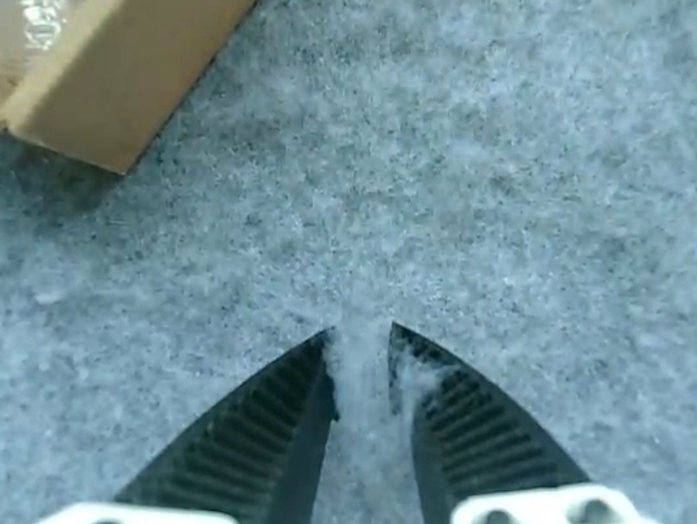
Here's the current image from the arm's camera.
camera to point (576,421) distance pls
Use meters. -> 0.127 meters.
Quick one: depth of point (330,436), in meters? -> 0.134 meters.
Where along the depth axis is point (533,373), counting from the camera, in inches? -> 5.1 inches.
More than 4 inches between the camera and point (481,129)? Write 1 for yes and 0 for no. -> 1
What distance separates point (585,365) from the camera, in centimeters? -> 12.8 centimeters.
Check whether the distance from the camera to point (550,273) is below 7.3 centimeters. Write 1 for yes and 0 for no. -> 0
